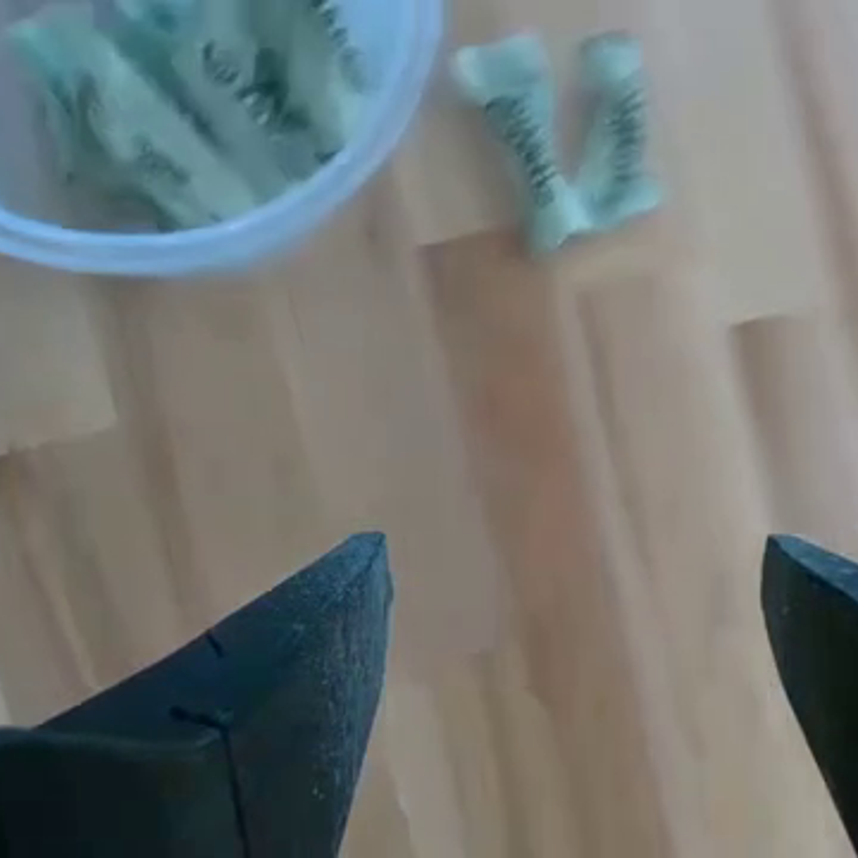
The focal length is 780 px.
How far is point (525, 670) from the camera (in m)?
0.23
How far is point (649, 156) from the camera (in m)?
0.24
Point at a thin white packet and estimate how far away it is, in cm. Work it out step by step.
Location: (496, 70)
Edges: (491, 46), (576, 233)
Size in pixels = sqrt((576 - 491)^2 + (233 - 46)^2) = 205 px
True size: about 5.8 cm
Depth = focal length * true size / size in pixels = 780 * 5.8 / 205 = 22.1 cm
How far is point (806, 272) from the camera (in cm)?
25.4
